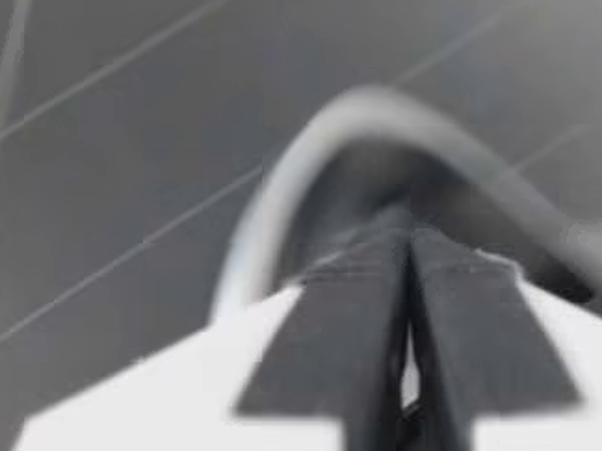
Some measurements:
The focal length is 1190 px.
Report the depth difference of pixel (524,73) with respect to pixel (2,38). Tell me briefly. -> 5.1 cm behind.
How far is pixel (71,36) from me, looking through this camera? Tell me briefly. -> Roughly 31.9 cm.
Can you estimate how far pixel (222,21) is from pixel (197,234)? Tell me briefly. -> About 6.3 cm.
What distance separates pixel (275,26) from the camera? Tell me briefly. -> Around 33.4 cm.
